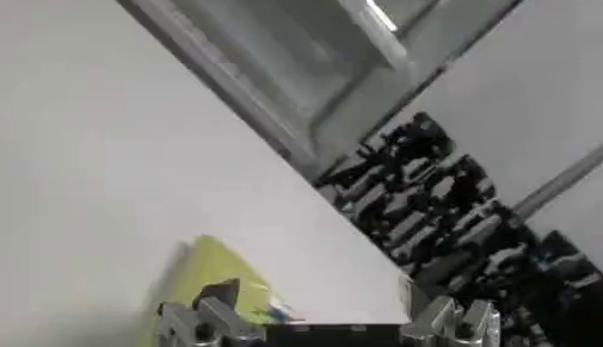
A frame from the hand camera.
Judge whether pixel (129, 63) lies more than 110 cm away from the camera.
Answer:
no
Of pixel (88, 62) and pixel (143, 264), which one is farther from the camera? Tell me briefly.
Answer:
Looks like pixel (88, 62).
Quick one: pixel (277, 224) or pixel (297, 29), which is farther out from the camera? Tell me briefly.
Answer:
Pixel (297, 29) is further away.
